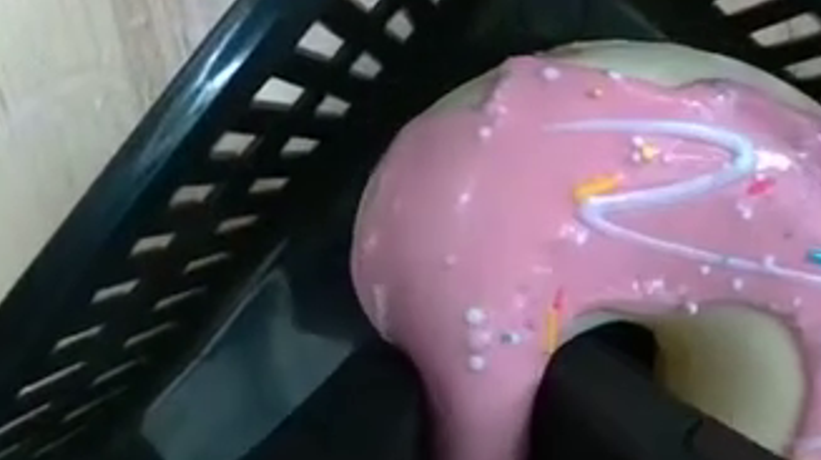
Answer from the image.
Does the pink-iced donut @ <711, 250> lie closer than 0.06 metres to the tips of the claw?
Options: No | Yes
Yes

